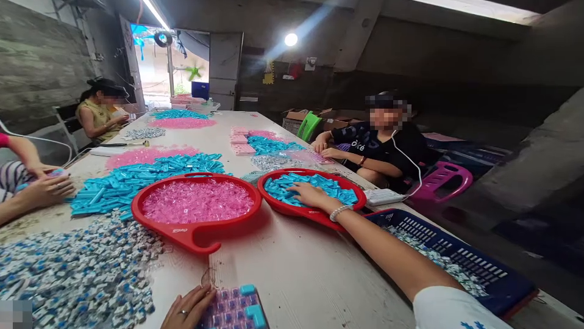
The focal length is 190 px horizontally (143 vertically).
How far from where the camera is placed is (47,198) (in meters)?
0.388

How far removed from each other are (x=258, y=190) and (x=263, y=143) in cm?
64.4

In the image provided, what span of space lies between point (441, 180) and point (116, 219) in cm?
245.7

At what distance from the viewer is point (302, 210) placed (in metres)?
0.534

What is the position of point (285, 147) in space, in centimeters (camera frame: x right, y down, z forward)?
(-4.4, -13.7, 117.8)

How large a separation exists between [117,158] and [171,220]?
0.610m

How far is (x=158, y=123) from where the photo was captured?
1306 millimetres

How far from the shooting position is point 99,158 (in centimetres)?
70.1

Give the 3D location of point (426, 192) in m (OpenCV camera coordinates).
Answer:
(1.081, 0.301, 1.968)

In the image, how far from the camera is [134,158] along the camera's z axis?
2.303ft

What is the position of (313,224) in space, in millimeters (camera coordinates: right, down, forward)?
(57, 239, 628)

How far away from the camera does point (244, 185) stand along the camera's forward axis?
1.947 feet

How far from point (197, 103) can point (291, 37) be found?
2482 millimetres

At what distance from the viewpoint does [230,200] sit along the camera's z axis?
0.550 meters

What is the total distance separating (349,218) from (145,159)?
0.810 metres

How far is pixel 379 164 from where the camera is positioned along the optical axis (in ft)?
3.396

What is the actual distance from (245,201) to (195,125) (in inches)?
47.69

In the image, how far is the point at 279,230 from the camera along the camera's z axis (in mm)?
565
